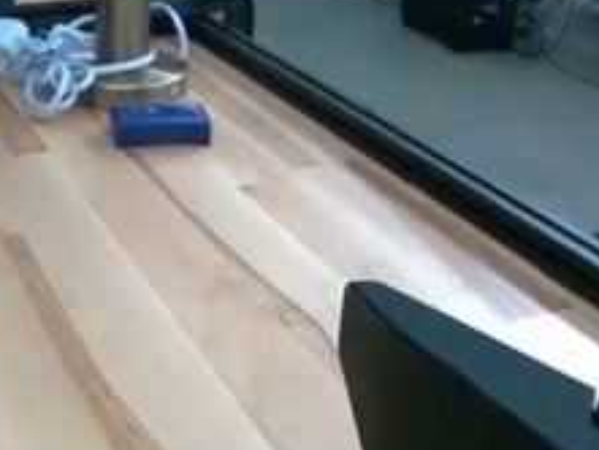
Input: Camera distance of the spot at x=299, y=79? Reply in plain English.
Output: The spot at x=299, y=79 is at a depth of 64.8 centimetres.
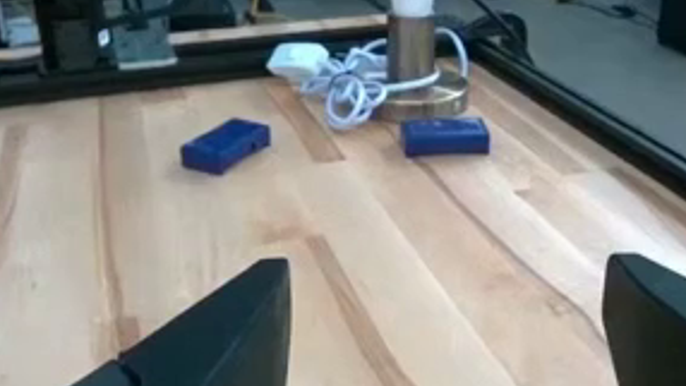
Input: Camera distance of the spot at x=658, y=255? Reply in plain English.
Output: The spot at x=658, y=255 is at a depth of 43.7 centimetres.
